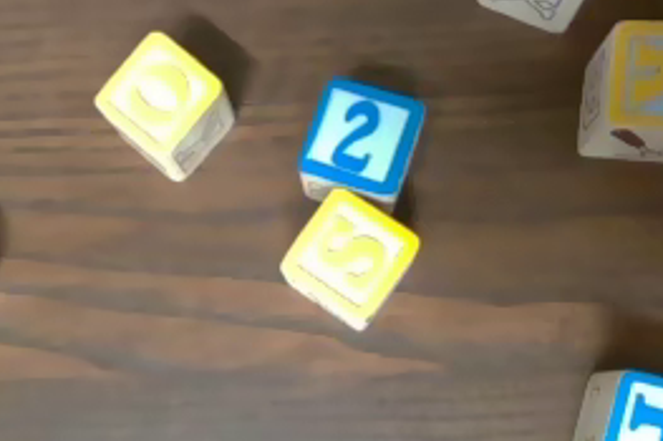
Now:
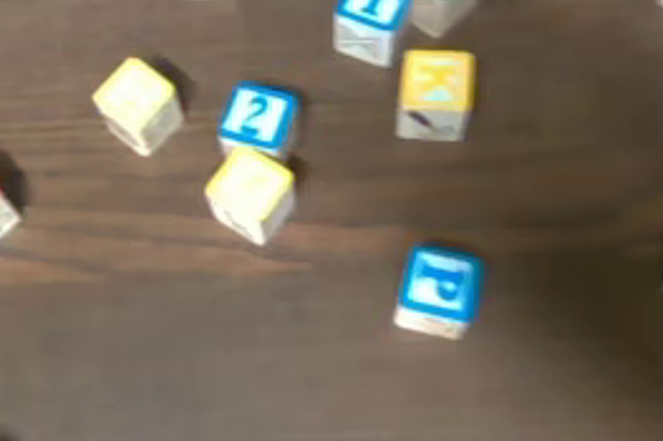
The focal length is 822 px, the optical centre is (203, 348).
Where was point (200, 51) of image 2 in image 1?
[258, 5]
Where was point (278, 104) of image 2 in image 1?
[394, 116]
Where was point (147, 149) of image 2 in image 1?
[181, 173]
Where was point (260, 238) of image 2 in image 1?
[360, 320]
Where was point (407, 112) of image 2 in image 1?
[612, 129]
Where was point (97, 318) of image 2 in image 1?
[113, 437]
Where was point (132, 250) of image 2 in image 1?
[162, 332]
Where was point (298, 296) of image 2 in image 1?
[418, 413]
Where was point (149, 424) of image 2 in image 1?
out of view
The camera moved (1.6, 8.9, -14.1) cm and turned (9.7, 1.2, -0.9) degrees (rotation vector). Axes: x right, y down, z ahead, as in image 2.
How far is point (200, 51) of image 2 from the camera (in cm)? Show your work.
In image 1: (258, 5)
Lens distortion: small
Corrected for the turn = (258, 5) rotated by (-9.7, -1.2, 0.9) degrees = (242, 160)
Disparity in y = 160 - 51 = 109 px
Pixels from centre = 160 - 348 = -188 px
Depth = (focal length * move down - pixels from centre * move ahead) / disparity = (822 * 8.9 - (-188) * (-14.1)) / 109 = (7315.8 - 2650.8) / 109 = 4665 / 109 = 42.8 cm
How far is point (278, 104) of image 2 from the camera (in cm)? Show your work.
In image 1: (394, 116)
Lens distortion: small
Corrected for the turn = (394, 116) rotated by (-9.7, -1.2, 0.9) degrees = (373, 264)
Disparity in y = 264 - 104 = 160 px
Pixels from centre = 264 - 348 = -84 px
Depth = (focal length * move down - pixels from centre * move ahead) / disparity = (822 * 8.9 - (-84) * (-14.1)) / 160 = (7315.8 - 1184.4) / 160 = 6131.4 / 160 = 38.3 cm
